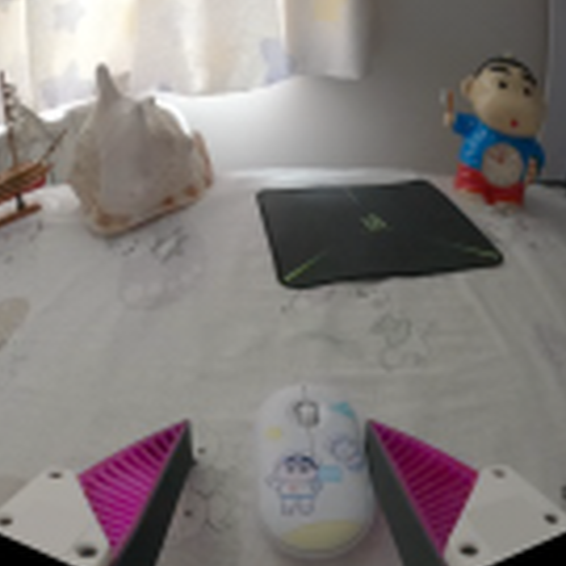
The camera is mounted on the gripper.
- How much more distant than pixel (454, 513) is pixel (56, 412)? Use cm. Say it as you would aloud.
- Twelve centimetres.
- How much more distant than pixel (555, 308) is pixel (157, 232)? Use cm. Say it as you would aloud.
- Ten centimetres.
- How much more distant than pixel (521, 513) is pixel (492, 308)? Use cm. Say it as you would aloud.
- Twenty-three centimetres.
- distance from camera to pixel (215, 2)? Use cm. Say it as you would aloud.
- Forty-six centimetres.
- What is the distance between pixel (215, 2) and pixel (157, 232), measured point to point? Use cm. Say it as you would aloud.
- Forty-one centimetres.
